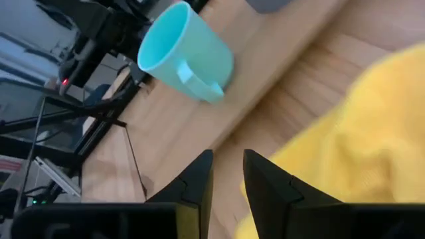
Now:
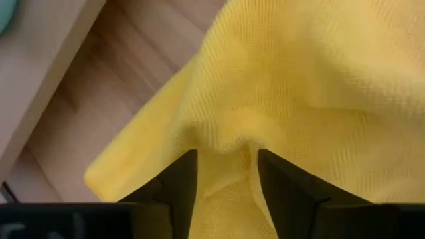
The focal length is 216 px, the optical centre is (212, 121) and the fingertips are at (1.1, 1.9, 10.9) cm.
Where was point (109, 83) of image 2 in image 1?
[264, 126]
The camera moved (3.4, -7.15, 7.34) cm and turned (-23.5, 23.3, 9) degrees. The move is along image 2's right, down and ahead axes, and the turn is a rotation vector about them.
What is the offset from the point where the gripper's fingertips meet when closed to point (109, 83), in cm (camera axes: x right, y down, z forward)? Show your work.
In image 1: (264, 126)
Lens distortion: small
Corrected for the turn = (264, 126) rotated by (23.5, -23.3, -9) degrees = (167, 31)
Shift in x = 167 - 109 = 58 px
Pixels from centre = 167 - 212 = -45 px
Depth = (focal length * move right - pixels from centre * move ahead) / shift = (216 * 3.4 - (-45) * 7.34) / 58 = (734.4 - (-330.3)) / 58 = 1064.7 / 58 = 18.4 cm
Right of the camera ~ -8.9 cm
Down from the camera ~ -3.2 cm
From the fingertips = (right, down, depth) - fingertips = (-8.9, -3.2, 18.4) - (1.1, 1.9, 10.9) = (-10.0, -5.1, 7.5) cm
Between the fingers? no
